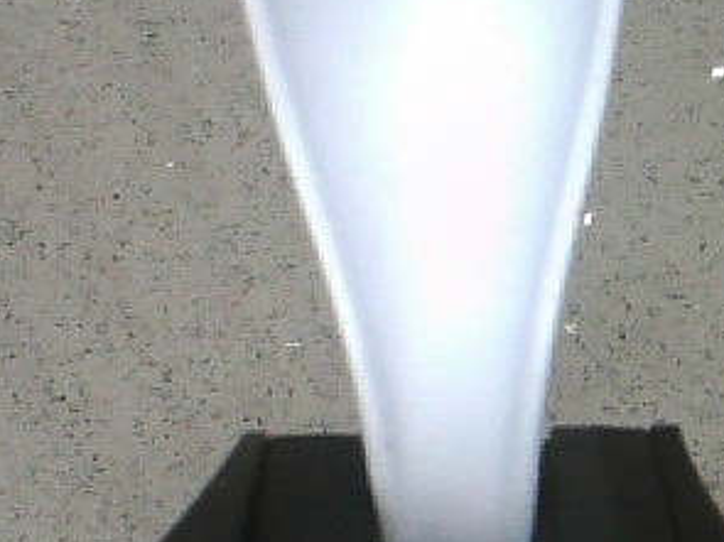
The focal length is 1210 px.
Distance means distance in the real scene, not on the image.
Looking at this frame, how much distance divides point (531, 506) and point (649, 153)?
0.35 meters

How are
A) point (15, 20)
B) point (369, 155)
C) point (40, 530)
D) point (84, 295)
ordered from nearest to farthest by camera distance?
point (369, 155), point (40, 530), point (84, 295), point (15, 20)

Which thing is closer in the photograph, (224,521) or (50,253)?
(224,521)

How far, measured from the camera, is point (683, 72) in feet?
1.51

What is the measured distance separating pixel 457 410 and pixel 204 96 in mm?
390

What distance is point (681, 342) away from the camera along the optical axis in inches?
15.85

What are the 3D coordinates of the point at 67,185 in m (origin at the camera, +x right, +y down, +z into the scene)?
(-0.111, -0.033, 0.471)

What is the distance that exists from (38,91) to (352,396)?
0.636ft

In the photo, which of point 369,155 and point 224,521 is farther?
point 369,155

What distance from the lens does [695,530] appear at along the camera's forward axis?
0.09 m

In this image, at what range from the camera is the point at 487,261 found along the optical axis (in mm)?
113

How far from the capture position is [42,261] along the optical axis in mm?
454

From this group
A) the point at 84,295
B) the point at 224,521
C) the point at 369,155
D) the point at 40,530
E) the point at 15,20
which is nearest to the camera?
the point at 224,521

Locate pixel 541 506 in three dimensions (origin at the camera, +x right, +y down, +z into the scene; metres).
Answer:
(0.015, 0.020, 0.105)

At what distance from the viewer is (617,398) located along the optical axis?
15.59 inches

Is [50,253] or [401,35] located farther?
[50,253]

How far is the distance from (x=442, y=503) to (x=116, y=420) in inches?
12.80

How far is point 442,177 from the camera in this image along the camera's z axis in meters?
0.12

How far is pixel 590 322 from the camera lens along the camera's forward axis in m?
0.41

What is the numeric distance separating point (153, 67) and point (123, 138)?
3.7 cm

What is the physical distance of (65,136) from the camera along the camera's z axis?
483 mm

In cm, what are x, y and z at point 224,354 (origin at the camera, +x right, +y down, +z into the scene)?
(-4.7, 2.9, 42.4)

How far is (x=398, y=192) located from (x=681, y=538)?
0.138 ft
